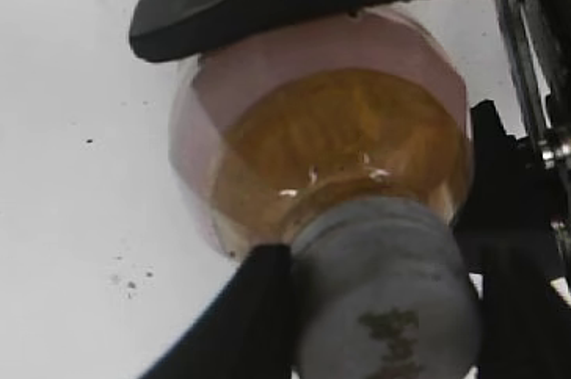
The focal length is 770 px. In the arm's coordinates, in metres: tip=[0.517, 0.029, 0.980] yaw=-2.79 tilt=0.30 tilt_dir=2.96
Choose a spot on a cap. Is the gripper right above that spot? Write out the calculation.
Cap: at (386, 332)
Going straight down, the gripper lands at: (390, 307)
Error right in the picture ~ -0.003 m
Error up in the picture ~ 0.006 m, after correcting for the viewing angle (in raw pixels, the point is below the landing spot)
Picture right, in the arm's axes = (cos(yaw), sin(yaw)) = (cos(-2.79), sin(-2.79)) = (-0.939, -0.344)
Picture up, in the arm's axes = (-sin(yaw), cos(yaw)) = (0.344, -0.939)
Move = error right * picture right + error up * picture up = -0.003 * (-0.939, -0.344) + 0.006 * (0.344, -0.939) = (0.005, -0.005) m
Goal = tip + move = (0.517, 0.029) + (0.005, -0.005) = (0.522, 0.024) m
Length of the move = sqrt(0.005**2 + (-0.005)**2) = 0.007 m
Lined up (within 0.02 m)? 0.007 < 0.02, so yes
